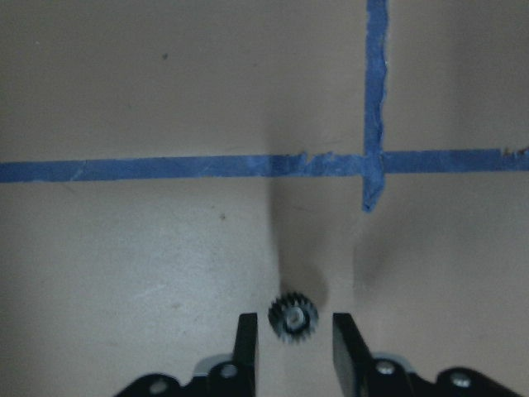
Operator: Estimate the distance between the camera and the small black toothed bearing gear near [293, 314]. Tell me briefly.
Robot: 18.1 cm, roughly.
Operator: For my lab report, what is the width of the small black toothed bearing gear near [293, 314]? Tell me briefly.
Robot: Maybe 2.2 cm.
